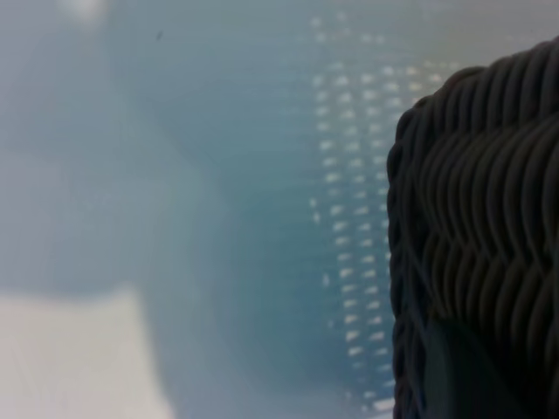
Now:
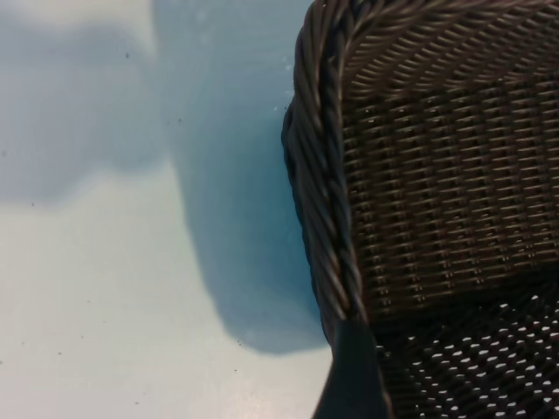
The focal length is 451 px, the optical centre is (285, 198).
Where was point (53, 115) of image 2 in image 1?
[38, 101]
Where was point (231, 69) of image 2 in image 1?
[319, 58]
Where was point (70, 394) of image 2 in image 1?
out of view
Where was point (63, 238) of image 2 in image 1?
[32, 309]
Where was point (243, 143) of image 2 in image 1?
[324, 171]
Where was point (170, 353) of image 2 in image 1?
out of view
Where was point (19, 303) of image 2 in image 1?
out of view
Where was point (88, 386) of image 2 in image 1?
out of view
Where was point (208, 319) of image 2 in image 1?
out of view
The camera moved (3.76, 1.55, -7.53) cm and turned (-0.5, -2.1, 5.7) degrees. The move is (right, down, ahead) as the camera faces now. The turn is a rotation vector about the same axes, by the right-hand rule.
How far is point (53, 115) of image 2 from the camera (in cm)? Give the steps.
Match in image 1: (38, 101)
Lens distortion: small
With the camera's turn undone = (38, 101) rotated by (0.5, 2.1, -5.7) degrees = (50, 123)
Disparity in y = 123 - 115 = 8 px, too small to triangulate
Depth by eye ≈ 19.2 cm
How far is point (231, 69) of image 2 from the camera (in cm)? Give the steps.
Match in image 1: (319, 58)
Lens distortion: small
With the camera's turn undone = (319, 58) rotated by (0.5, 2.1, -5.7) degrees = (321, 50)
Disparity in x = 321 - 231 = 90 px
Pixels from centre = 321 - 285 = 36 px
Depth = (focal length × move right - pixels from centre × move ahead) / disparity = (451 × 3.76 - 36 × (-7.53)) / 90 = (1695.76 - (-271.08)) / 90 = 1966.84 / 90 = 21.9 cm
